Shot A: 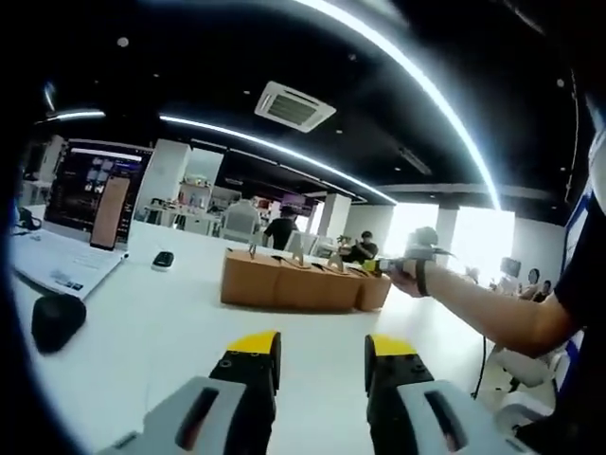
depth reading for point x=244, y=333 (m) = 0.242
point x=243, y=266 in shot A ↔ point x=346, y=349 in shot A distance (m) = 0.211
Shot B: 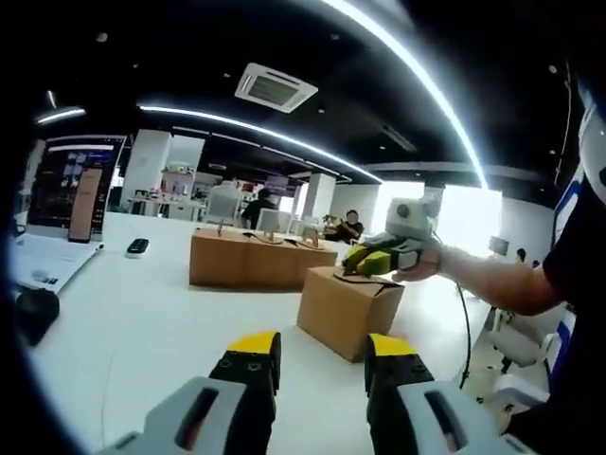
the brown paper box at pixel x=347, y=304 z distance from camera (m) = 0.205
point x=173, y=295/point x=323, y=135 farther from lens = point x=323, y=135
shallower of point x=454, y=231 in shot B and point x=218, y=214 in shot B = point x=218, y=214 in shot B
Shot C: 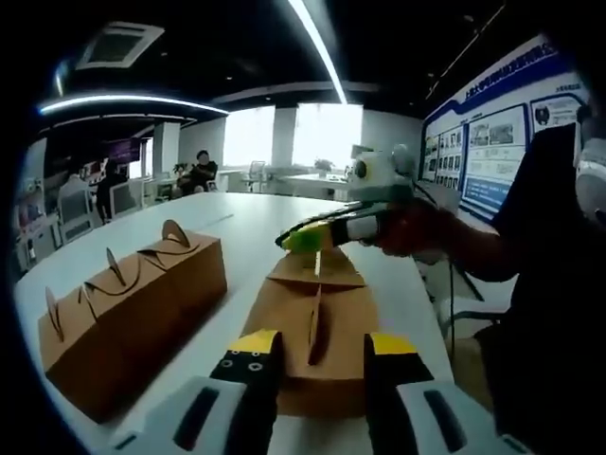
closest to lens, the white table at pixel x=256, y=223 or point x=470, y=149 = white table at pixel x=256, y=223
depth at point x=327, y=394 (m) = 0.095
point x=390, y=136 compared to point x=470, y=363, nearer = point x=470, y=363
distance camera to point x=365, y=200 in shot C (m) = 0.256
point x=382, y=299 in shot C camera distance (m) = 0.293
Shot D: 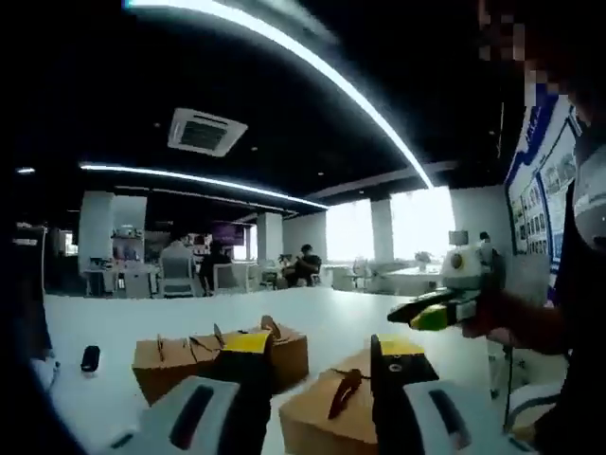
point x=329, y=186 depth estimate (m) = 4.746
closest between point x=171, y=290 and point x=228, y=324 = point x=228, y=324
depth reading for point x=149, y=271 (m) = 2.245
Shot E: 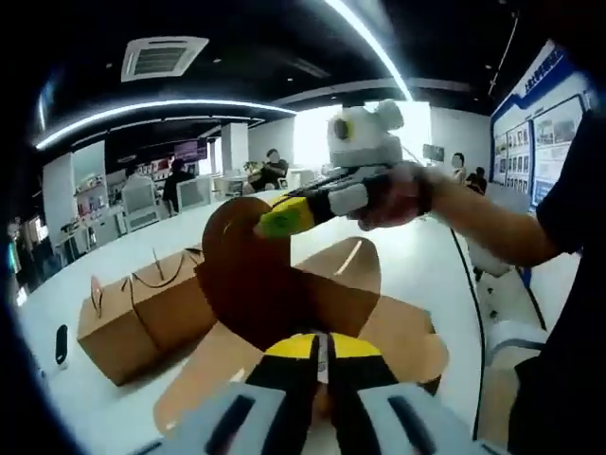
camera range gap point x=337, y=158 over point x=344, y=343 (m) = 0.110
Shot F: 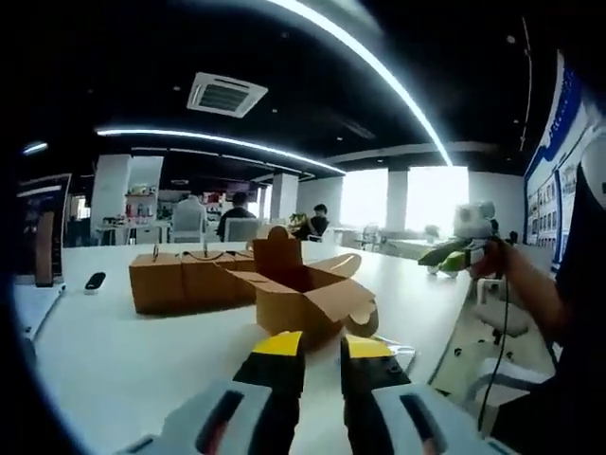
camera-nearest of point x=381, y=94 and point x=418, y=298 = point x=418, y=298
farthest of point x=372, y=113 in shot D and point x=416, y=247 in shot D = point x=416, y=247 in shot D
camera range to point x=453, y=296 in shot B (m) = 0.556
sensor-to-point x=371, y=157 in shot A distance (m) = 3.612
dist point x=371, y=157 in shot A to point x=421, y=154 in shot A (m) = 1.041
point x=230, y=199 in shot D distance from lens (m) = 4.715
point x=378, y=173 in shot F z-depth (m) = 4.840
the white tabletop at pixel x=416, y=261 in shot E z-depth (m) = 0.382
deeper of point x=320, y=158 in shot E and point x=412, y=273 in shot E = point x=320, y=158 in shot E
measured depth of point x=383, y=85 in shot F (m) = 1.895
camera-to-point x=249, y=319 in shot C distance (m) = 0.127
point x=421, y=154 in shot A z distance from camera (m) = 2.904
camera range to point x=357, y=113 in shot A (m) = 2.337
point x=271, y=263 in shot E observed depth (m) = 0.184
